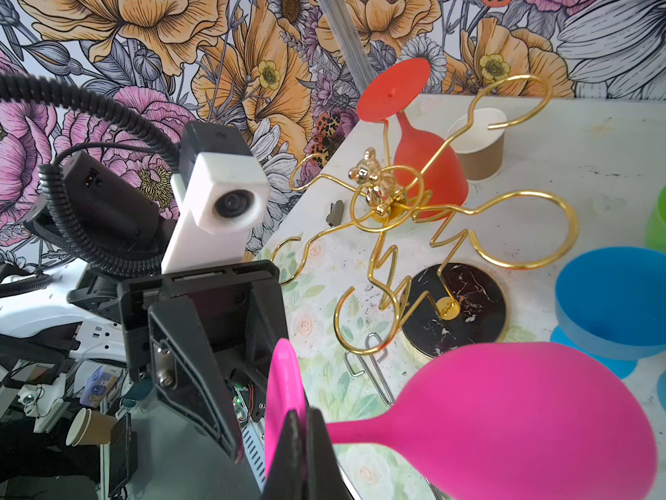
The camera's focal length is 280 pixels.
> How far is pixel (162, 282) from where the picture was taken?
Options: 9.1 in | 6.2 in
6.2 in
> The rack at pixel (381, 207) closer than 6 in to the lens?
Options: No | Yes
No
> Say the depth of pixel (336, 205).
Options: 6.6 in | 27.1 in | 16.9 in | 10.5 in
27.1 in
> Which has the larger depth value, pixel (383, 371) or pixel (271, 223)?
Options: pixel (271, 223) | pixel (383, 371)
pixel (271, 223)
